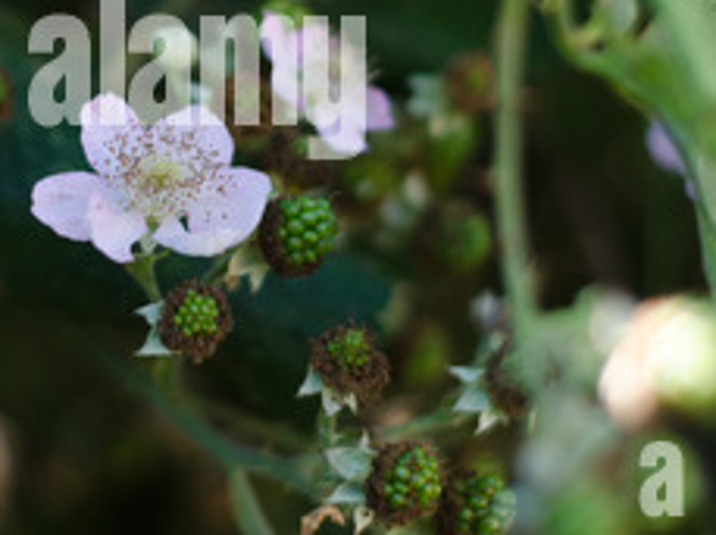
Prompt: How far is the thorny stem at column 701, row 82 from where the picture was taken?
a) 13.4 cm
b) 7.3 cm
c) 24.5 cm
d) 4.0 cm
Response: c

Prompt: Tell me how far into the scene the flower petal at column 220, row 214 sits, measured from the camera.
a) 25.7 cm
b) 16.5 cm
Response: a

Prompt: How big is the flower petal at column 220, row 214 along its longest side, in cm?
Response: 1.2 cm

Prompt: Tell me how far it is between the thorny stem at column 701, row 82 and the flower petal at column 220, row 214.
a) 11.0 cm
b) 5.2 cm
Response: b

